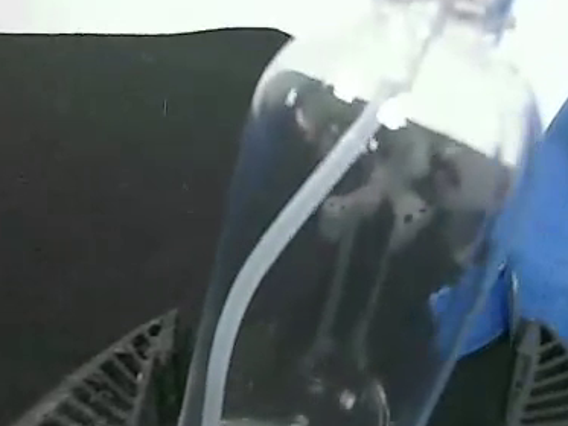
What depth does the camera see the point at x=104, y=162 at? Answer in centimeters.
25.7 centimeters
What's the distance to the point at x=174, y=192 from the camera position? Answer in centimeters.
24.6 centimeters
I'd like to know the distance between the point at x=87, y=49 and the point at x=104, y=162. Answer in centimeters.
11.4 centimeters
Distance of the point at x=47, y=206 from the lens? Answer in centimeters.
22.4 centimeters
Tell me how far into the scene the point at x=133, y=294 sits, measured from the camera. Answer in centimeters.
19.2 centimeters
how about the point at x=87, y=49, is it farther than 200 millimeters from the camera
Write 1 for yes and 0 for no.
1
